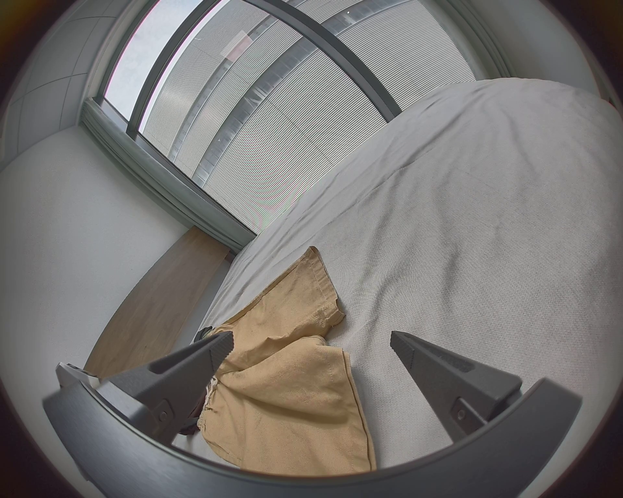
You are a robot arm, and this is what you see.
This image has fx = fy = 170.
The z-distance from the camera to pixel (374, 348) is 6 in.
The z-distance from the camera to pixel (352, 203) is 17 in.
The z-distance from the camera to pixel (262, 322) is 14 in.
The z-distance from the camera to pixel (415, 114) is 21 in.
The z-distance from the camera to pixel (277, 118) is 35 in.
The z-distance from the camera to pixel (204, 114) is 33 in.
